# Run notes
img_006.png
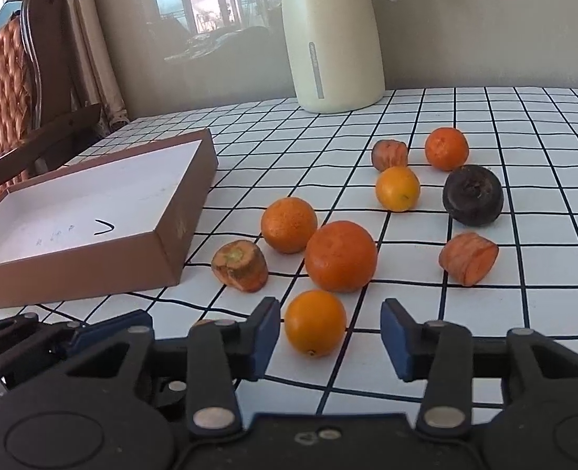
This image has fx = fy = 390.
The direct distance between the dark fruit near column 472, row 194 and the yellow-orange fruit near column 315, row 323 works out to 5.5 inches.
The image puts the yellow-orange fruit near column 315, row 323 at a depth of 7.3 inches.
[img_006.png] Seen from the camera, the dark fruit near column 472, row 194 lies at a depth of 9.5 inches.
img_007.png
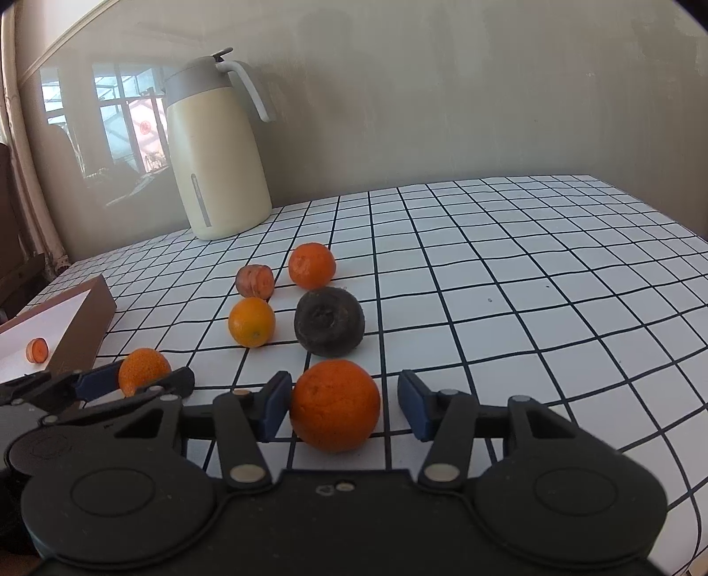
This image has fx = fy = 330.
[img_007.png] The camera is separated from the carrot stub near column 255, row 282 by 10.5 inches.
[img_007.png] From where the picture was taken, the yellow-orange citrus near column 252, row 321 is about 8.3 inches away.
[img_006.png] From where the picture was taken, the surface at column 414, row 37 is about 21.1 inches away.
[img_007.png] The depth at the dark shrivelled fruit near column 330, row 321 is 7.6 inches.
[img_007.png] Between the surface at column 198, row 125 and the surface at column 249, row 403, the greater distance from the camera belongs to the surface at column 198, row 125.
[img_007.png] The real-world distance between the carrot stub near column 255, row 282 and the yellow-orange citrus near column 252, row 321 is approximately 2.6 inches.
